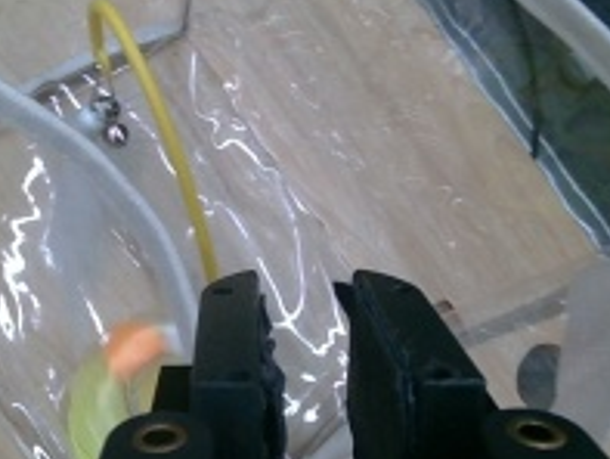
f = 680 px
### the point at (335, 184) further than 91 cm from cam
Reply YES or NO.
NO

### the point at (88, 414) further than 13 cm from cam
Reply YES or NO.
YES

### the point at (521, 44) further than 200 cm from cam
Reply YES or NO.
NO

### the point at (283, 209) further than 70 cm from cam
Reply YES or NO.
NO

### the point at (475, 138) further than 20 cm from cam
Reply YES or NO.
YES

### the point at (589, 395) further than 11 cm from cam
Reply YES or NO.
YES

